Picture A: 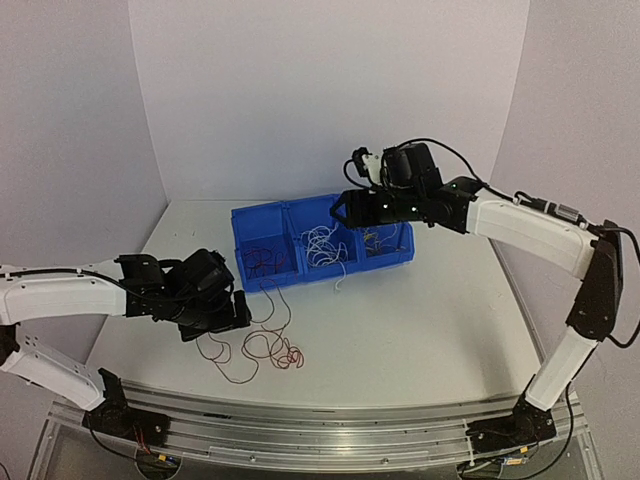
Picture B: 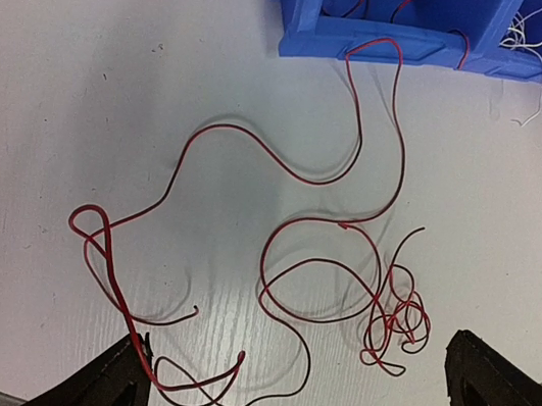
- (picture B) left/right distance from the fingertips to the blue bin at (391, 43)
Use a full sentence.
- Relative to the jaws, the side-to-side position of the blue bin at (391, 43) is 6.0 cm to the right.
